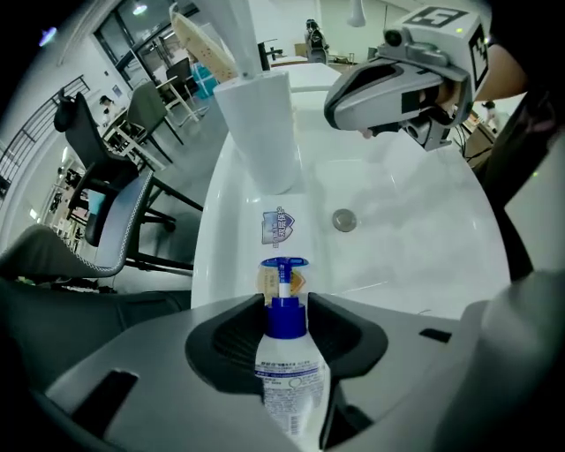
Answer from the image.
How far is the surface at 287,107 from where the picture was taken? Approx. 80 millimetres
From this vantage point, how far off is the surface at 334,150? Approx. 180 millimetres
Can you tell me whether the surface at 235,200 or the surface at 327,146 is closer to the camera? The surface at 235,200
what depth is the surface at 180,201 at Approx. 878 millimetres
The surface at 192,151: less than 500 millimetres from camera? No
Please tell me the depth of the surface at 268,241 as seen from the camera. Approx. 137 millimetres
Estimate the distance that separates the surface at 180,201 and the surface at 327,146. Approx. 1122 millimetres
